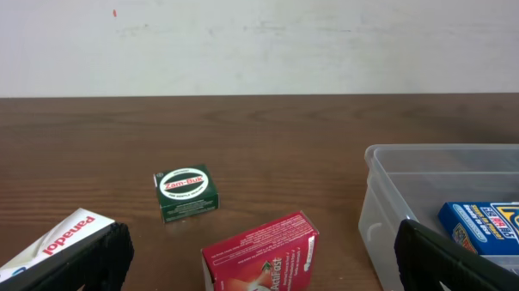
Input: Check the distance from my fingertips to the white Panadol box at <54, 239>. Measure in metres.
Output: My estimate: 0.255 m.
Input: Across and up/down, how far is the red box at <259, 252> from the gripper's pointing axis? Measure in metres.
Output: In the gripper frame, pointing the fingers straight at the red box at <259, 252> calls for a shift of 0.002 m to the right and 0.090 m down.
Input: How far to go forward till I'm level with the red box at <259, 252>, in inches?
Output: 2.8 in more.
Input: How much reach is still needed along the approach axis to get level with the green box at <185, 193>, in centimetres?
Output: About 18.2 cm.
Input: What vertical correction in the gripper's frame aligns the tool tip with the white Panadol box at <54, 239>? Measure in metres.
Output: Shift 0.126 m down.
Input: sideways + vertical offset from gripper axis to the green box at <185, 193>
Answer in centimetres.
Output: Shift 8.1 cm to the left and 12.3 cm down.
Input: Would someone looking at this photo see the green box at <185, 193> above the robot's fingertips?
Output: Yes.
